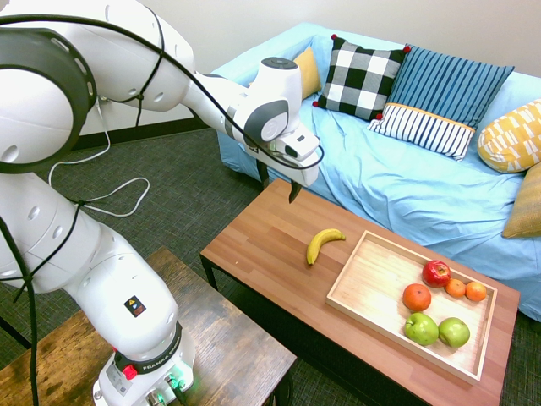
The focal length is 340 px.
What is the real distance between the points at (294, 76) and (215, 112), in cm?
16.3
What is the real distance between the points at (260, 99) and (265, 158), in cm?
23.1
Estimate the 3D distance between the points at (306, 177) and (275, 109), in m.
0.195
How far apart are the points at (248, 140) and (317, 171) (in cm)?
20.8
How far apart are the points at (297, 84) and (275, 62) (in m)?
0.057
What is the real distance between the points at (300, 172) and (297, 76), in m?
0.212
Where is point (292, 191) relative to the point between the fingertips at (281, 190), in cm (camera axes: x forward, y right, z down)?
-5.6, 2.8, 0.4
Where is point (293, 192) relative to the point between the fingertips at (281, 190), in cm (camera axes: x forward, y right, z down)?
-5.6, 3.0, 0.6
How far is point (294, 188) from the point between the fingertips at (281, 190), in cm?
7.6
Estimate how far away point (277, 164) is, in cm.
80.5
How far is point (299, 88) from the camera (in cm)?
65.6
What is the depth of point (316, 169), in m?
0.759
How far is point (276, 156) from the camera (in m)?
0.790
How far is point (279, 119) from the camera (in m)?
0.626
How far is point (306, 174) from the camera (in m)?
0.748
